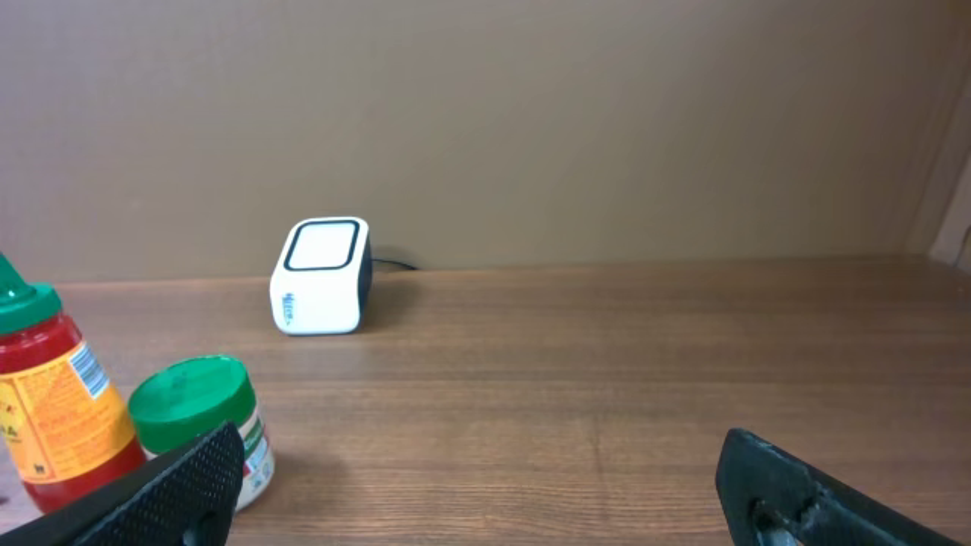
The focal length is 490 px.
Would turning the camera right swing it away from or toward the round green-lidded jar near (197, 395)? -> away from
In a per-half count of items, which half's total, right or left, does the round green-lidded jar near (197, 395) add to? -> left
